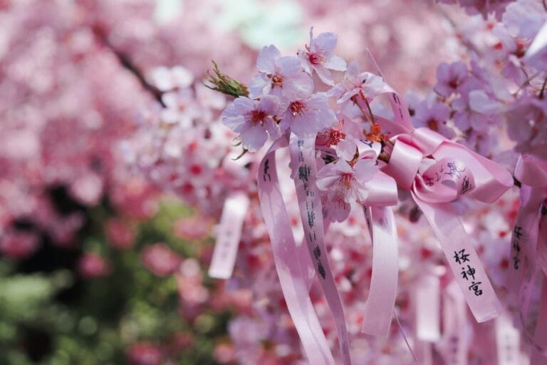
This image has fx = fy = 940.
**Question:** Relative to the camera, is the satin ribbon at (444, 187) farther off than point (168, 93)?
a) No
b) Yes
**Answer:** a

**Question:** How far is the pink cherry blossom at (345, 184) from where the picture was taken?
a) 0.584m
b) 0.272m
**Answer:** a

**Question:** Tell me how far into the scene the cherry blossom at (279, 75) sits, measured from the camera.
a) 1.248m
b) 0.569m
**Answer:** b

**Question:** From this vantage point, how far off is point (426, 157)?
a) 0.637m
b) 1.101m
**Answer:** a

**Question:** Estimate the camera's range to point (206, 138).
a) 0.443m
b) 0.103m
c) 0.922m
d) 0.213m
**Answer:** c

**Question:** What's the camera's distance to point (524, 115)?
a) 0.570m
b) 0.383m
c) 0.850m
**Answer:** a

